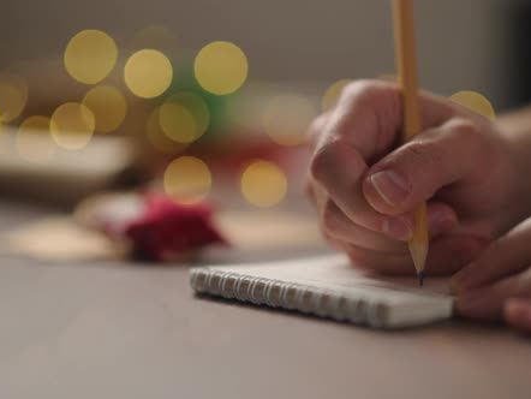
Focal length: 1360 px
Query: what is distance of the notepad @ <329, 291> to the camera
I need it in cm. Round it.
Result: 58 cm
